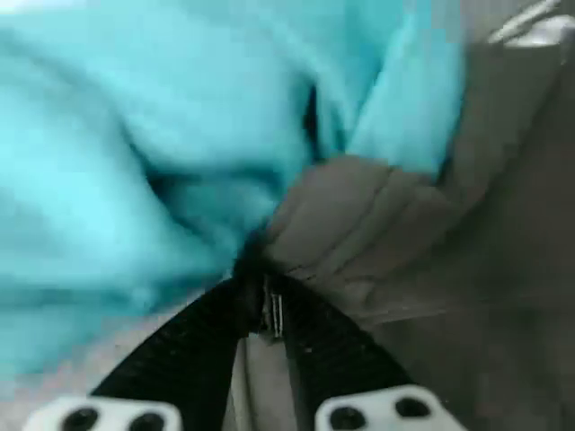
The point at (420, 286) sits 15 centimeters from the camera.
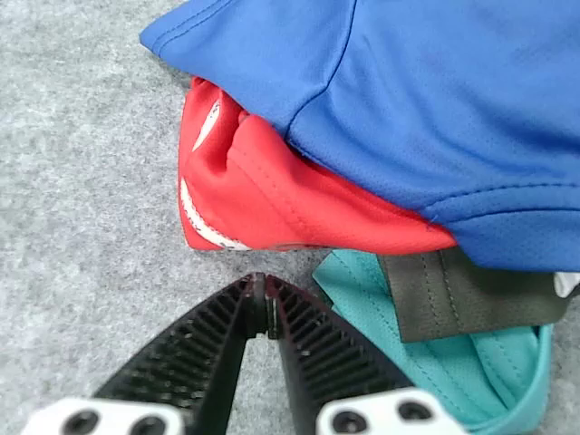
The point at (296, 348) sits 9 centimeters from the camera.
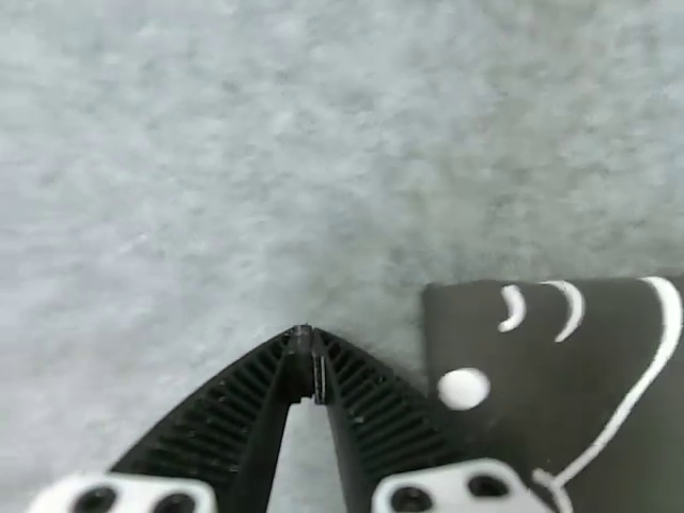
The point at (136, 327) sits 13 centimeters from the camera.
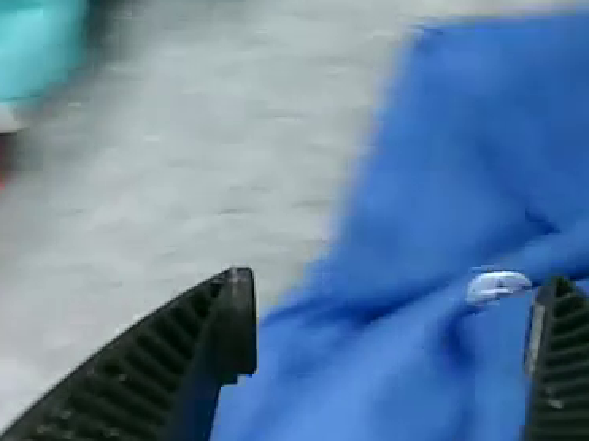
The point at (99, 189) sits 25 centimeters from the camera.
